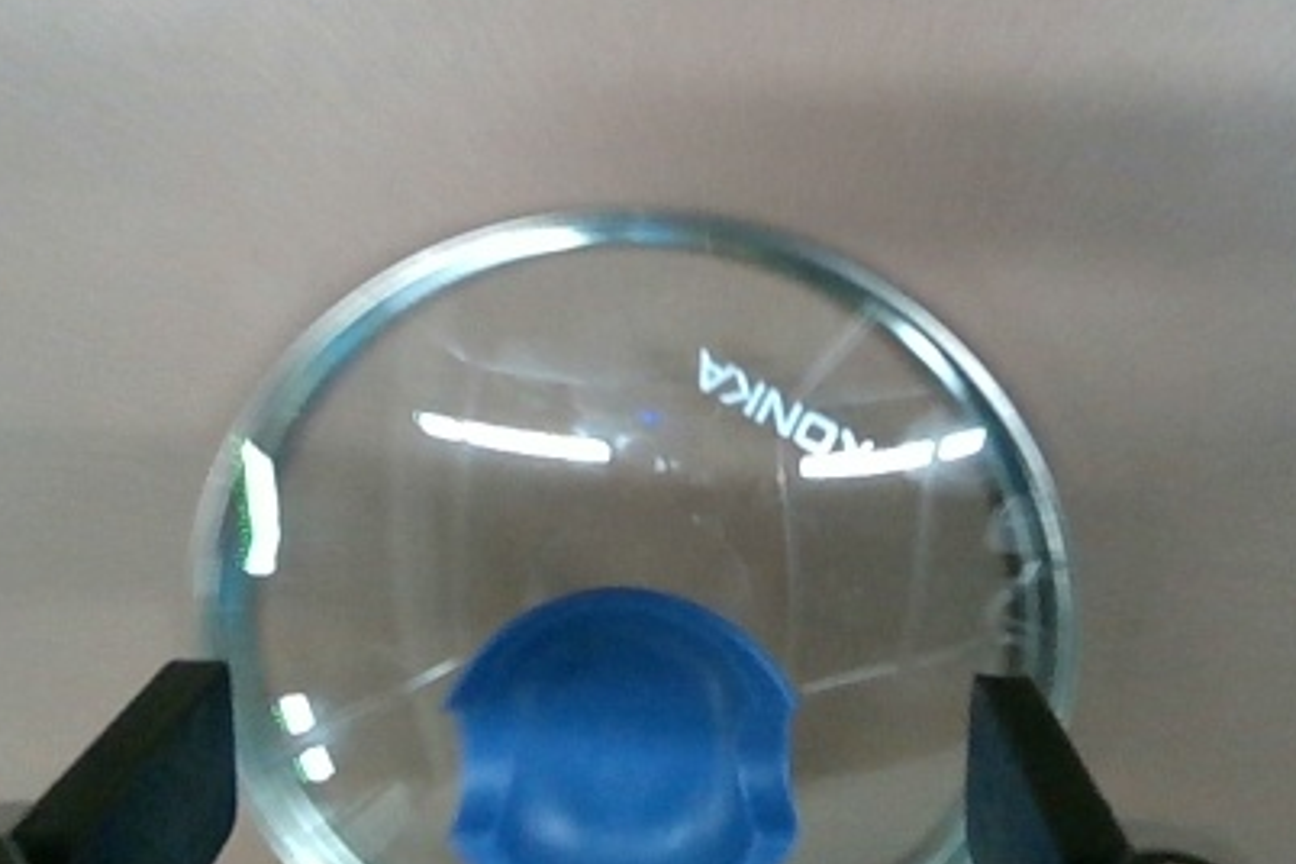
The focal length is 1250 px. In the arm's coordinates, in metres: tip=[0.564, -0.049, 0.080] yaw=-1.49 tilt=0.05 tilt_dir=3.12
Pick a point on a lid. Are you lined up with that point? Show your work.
Lid: pixel (623, 540)
Spot straight below the gripper: (615, 646)
Offset right in the picture ≈ -0.001 m
Offset up in the picture ≈ -0.003 m
Picture right, in the arm's axes = (cos(yaw), sin(yaw)) = (cos(-1.49), sin(-1.49)) = (0.081, -0.997)
Picture up, in the arm's axes = (-sin(yaw), cos(yaw)) = (0.997, 0.081)
Move = offset right * picture right + offset up * picture up = -0.001 * (0.081, -0.997) + (-0.003) * (0.997, 0.081) = (-0.003, 0.001) m
New position = tip + move = (0.564, -0.049) + (-0.003, 0.001) = (0.561, -0.048) m
Length of the move = sqrt((-0.003)^2 + 0.001^2) = 0.003 m
Lined up (within 0.02 m)? 0.003 < 0.02, so yes
